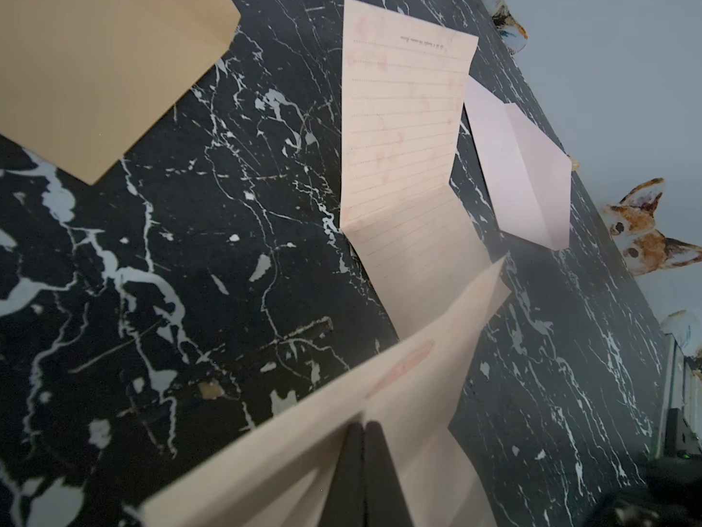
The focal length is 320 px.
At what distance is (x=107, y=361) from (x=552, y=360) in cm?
31.1

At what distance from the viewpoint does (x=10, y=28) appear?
0.129 metres

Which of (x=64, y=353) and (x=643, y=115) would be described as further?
(x=643, y=115)

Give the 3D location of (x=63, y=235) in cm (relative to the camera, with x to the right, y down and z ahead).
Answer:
(-10.0, -0.9, 11.8)

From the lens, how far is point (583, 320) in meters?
0.345

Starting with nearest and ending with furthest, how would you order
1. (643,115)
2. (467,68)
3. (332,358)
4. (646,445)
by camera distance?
(332,358) → (467,68) → (646,445) → (643,115)

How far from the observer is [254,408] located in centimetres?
13.3

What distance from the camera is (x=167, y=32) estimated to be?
16.6cm

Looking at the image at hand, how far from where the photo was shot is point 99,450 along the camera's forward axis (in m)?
0.105

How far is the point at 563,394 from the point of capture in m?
0.268

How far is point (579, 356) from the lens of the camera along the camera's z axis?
12.22 inches

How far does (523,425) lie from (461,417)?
0.066 metres

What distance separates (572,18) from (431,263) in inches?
23.98

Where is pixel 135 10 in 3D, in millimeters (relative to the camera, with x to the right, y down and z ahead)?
(-104, -115, 160)

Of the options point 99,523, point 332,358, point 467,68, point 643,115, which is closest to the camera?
point 99,523

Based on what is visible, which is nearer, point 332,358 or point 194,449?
point 194,449

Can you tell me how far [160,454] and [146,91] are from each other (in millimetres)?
142

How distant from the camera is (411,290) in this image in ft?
0.670

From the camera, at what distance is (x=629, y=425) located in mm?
319

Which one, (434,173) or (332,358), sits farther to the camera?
(434,173)

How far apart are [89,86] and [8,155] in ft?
0.136

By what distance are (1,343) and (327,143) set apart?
0.553 feet

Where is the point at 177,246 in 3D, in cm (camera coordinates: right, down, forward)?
(-7.1, -0.7, 13.7)
